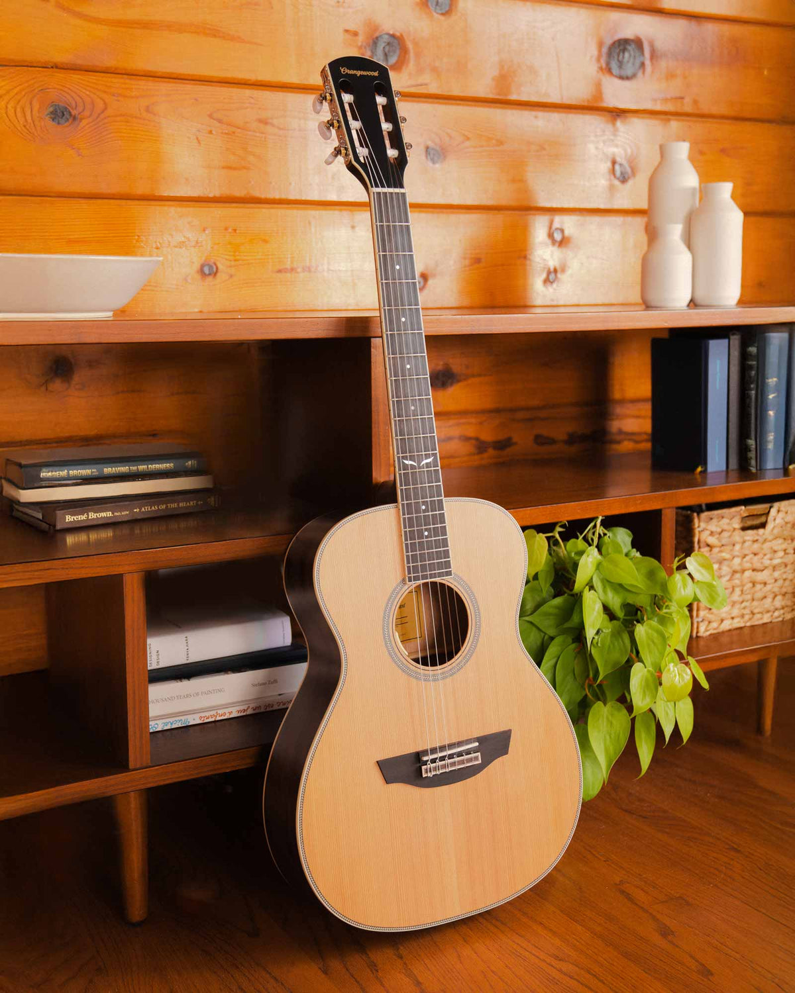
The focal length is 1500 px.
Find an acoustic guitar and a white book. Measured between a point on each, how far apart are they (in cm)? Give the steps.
Acoustic guitar: pixel (413, 641), depth ≈ 178.0 cm
White book: pixel (222, 688), depth ≈ 177.5 cm
Gap in the image plane ≈ 23.1 cm
Depth gap = 178.0 - 177.5 = 0.5 cm
Distance = √(gap in the image plane² + depth gap²) = √(23.1² + 0.5²) = 23.1 cm
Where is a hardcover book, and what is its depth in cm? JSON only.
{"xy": [114, 510], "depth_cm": 176.7}
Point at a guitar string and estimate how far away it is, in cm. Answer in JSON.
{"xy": [413, 593], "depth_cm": 177.3}
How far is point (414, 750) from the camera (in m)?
1.657
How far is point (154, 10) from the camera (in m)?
1.906
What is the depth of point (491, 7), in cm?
212.2
